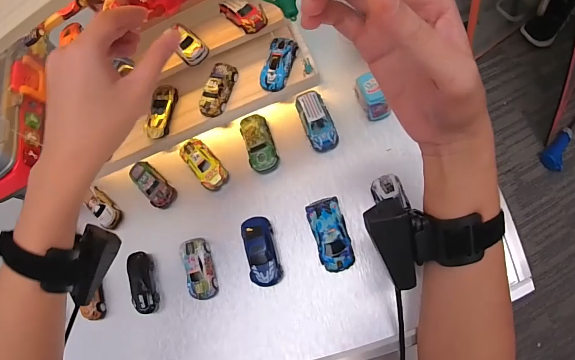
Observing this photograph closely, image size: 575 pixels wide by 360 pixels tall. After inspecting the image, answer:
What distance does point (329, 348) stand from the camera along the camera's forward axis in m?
0.347

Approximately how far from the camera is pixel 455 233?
0.251m

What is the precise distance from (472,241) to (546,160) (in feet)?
3.244

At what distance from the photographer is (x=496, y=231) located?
25.3 centimetres

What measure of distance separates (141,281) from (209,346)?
0.336ft

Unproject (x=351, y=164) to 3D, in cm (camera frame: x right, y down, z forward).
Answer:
(6.6, -1.5, 39.6)

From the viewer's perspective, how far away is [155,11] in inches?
15.24

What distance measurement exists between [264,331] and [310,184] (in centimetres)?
15.5

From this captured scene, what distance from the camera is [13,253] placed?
0.232 meters

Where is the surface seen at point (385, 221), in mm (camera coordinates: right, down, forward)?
(72, 31, 275)

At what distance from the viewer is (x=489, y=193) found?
0.803 feet

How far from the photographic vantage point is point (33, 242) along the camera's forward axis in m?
0.229

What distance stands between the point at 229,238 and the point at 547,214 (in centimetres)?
102.4

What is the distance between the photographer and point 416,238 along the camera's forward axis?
0.280 meters

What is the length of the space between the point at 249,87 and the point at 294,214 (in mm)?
152

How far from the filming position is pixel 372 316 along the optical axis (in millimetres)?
350

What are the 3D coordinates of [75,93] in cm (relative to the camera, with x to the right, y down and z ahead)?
(-14.6, -5.9, 23.3)
